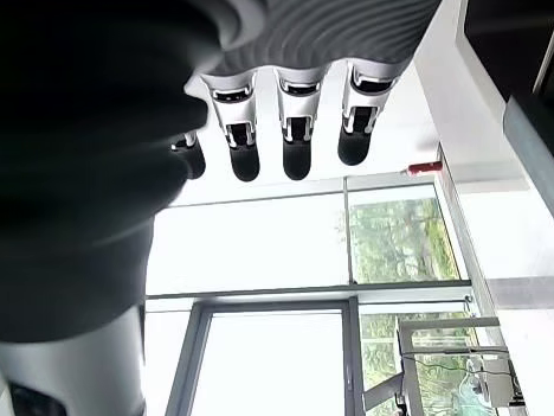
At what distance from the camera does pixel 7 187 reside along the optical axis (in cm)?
5.2

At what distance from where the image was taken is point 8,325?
6.0 cm

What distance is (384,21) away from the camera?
9.2 cm

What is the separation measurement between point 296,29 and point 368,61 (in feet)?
0.10

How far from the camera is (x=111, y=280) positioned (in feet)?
0.21

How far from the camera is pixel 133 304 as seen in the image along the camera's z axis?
2.83 inches

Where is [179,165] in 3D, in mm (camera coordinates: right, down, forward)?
(-19, -8, 72)

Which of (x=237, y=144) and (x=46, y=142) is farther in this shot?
(x=237, y=144)

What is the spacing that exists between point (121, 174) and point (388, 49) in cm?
7.9

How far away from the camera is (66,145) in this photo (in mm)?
54

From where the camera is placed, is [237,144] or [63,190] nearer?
[63,190]

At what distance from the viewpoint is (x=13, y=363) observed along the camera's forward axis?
0.07 metres

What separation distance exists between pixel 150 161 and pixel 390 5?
0.07 metres

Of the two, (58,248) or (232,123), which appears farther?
(232,123)

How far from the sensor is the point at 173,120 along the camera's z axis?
63 millimetres

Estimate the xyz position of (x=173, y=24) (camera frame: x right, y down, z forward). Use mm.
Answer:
(-16, -29, 61)

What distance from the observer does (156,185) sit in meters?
0.07

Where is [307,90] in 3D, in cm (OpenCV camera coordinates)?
(1.2, -4.6, 14.6)

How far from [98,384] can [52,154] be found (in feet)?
0.13

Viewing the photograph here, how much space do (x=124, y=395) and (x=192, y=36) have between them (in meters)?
0.07

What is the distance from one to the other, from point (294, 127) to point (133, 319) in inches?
4.76
